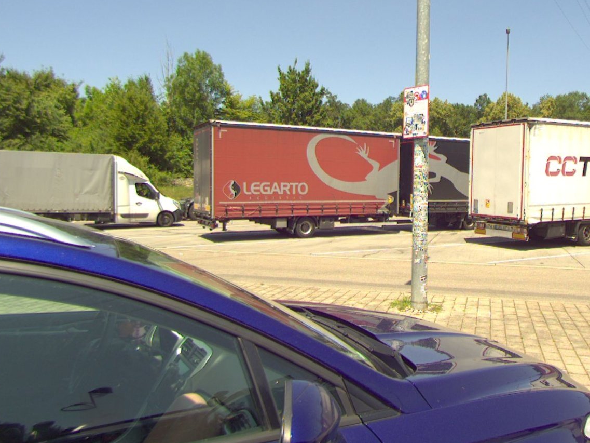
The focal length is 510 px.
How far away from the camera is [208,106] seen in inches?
1634

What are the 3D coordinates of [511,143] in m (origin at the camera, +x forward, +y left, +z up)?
(15.38, -6.81, 2.37)

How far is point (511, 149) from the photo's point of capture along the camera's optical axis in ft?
50.7

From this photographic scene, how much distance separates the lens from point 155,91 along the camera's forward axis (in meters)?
46.9

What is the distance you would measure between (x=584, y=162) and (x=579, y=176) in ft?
1.66

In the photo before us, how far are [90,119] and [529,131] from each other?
40.9 meters

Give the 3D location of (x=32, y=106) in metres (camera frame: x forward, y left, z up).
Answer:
(42.65, 20.45, 8.70)

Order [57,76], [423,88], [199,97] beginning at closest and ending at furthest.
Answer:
[423,88], [199,97], [57,76]

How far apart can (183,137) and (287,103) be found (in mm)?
8936

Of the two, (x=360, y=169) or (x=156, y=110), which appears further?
(x=156, y=110)

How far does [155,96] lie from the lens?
47183mm

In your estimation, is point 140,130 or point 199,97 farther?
point 199,97

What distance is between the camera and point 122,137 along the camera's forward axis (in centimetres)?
3812

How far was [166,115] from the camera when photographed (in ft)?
150

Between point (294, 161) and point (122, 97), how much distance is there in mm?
24449

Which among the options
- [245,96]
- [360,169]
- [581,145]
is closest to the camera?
[581,145]

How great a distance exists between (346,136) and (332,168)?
1.32 m

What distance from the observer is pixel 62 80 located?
52.5 metres

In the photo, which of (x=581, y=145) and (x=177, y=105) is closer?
(x=581, y=145)

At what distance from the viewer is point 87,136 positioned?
3808 centimetres

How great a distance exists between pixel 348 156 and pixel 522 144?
267 inches

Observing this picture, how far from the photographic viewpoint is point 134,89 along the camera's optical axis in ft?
145

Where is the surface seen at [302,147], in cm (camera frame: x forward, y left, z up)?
(1892, -30, 265)
